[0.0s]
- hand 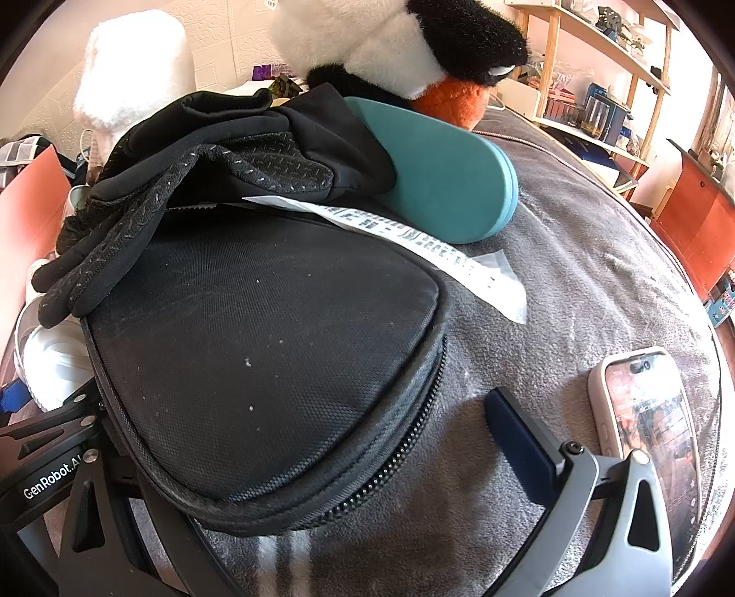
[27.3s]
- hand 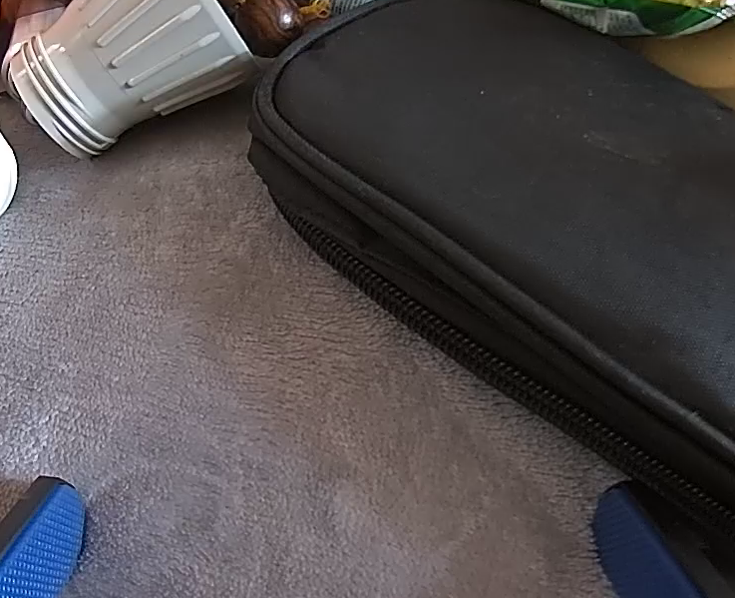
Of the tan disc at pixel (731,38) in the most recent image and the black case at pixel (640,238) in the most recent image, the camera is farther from the tan disc.
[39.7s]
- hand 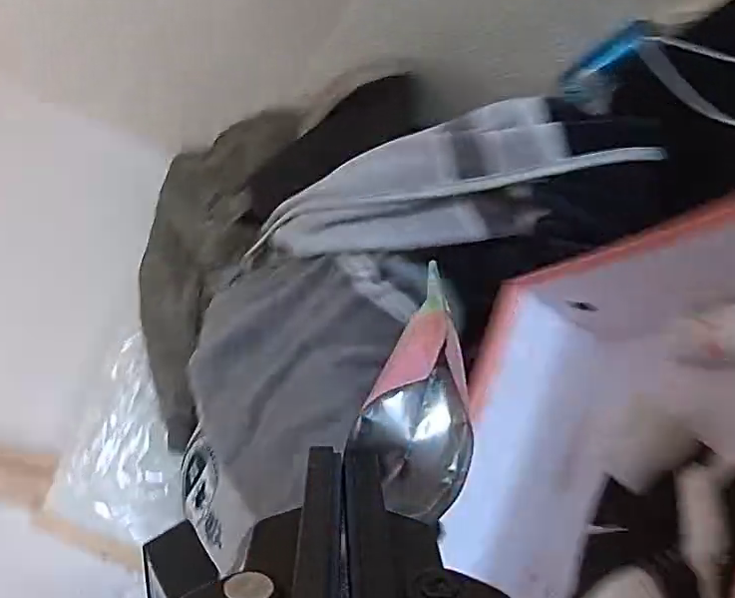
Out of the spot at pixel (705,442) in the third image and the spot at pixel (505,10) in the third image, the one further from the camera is the spot at pixel (505,10) in the third image.
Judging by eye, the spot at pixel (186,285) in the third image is 1.175 m from the camera.
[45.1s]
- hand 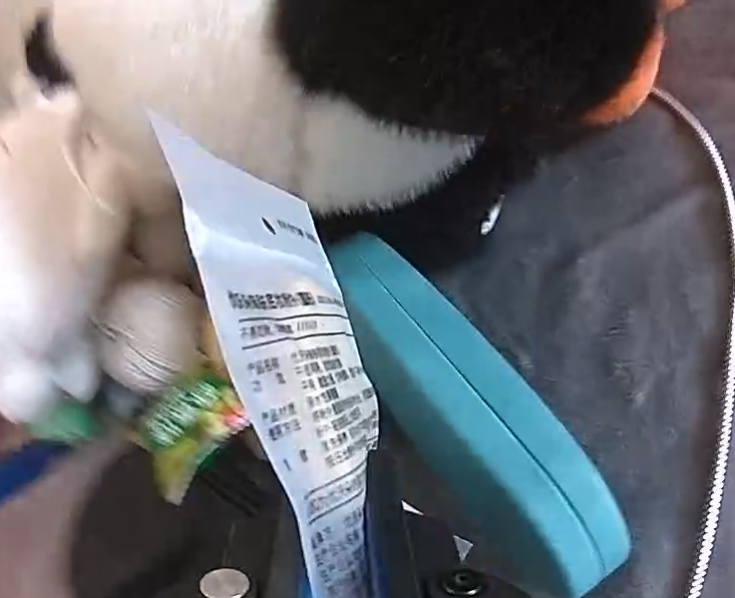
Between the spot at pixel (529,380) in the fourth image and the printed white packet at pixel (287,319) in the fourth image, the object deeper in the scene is the spot at pixel (529,380) in the fourth image.
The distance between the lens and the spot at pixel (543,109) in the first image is 0.388 m.
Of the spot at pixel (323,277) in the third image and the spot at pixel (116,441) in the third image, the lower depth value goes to the spot at pixel (323,277) in the third image.
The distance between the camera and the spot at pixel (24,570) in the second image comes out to 0.079 m.
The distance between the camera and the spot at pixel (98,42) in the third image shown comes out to 1.076 m.
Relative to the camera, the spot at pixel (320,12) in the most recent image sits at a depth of 0.162 m.
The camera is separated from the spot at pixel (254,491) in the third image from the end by 0.108 m.
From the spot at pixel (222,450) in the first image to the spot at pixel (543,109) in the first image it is 0.671 m.
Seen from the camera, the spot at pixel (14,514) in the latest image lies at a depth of 0.364 m.
